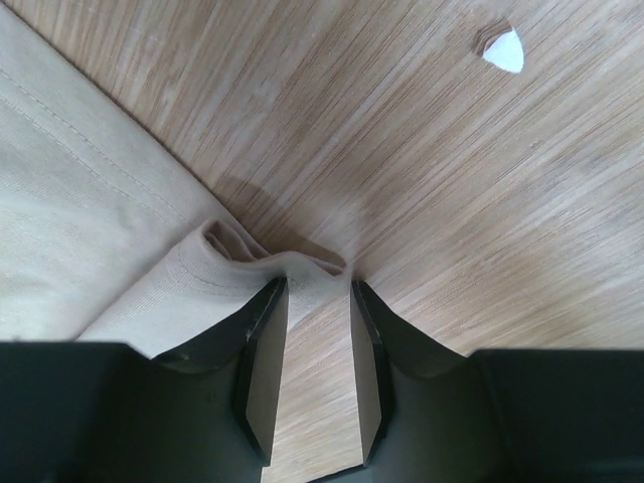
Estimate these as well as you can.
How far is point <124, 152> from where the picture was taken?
11.6cm

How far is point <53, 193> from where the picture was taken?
12.8cm

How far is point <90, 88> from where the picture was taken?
10.5cm

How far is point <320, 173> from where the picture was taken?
11.7cm

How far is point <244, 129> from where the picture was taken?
11.0cm

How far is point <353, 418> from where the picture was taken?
22.4cm

